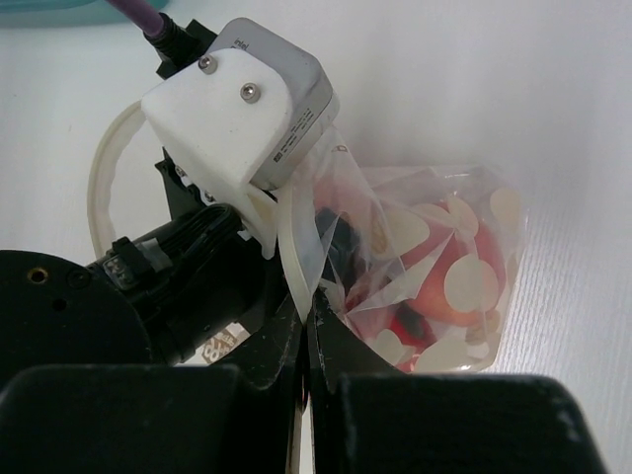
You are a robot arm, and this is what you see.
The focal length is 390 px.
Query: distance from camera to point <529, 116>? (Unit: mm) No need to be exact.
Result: 270 millimetres or so.
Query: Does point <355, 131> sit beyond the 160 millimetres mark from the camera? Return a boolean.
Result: True
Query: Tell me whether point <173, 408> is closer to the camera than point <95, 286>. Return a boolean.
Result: True
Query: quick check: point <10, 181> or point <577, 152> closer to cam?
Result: Point <577, 152> is nearer the lens.
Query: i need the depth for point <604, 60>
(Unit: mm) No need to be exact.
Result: It's 257 millimetres away.
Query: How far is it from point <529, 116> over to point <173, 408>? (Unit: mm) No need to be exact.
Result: About 305 millimetres apart.
